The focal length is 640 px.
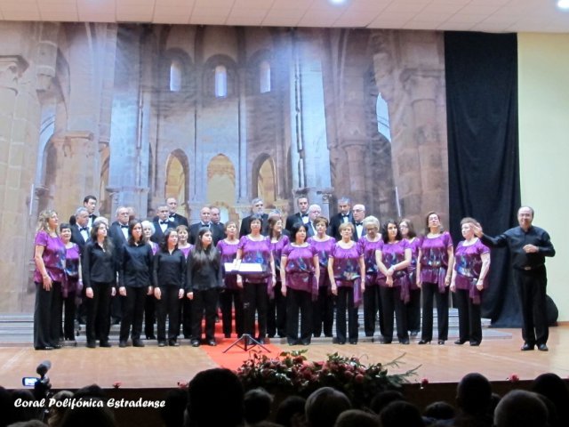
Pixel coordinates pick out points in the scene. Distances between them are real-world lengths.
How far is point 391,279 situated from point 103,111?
520cm

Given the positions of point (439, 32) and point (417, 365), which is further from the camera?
point (439, 32)

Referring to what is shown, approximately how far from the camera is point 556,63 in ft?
36.3

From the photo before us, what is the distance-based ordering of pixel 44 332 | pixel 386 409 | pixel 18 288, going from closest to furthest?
pixel 386 409 < pixel 44 332 < pixel 18 288

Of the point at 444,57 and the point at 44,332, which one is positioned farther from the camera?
the point at 444,57

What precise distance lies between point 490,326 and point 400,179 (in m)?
2.76

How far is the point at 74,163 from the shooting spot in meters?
9.81

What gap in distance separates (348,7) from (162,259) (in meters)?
4.83

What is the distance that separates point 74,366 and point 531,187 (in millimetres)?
8071

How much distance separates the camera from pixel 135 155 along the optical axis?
1005 cm

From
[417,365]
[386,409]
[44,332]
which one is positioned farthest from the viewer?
[44,332]

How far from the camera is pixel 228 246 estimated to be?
816 cm

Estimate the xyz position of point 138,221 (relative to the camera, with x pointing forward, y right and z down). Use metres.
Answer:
(7.86, -1.79, 0.10)

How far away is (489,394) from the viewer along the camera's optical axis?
2643 millimetres

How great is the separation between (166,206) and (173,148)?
1455 millimetres

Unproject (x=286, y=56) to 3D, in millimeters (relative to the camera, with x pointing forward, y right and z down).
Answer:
(10602, 37, -2588)

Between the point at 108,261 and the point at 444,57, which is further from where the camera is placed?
the point at 444,57

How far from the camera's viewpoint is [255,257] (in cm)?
788

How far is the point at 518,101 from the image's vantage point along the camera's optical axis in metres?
10.9

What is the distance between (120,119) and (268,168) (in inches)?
96.4

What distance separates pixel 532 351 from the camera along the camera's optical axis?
6.87 meters

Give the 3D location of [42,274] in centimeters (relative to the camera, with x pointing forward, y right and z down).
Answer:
(713, -269, 68)

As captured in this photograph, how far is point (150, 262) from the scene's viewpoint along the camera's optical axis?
782cm
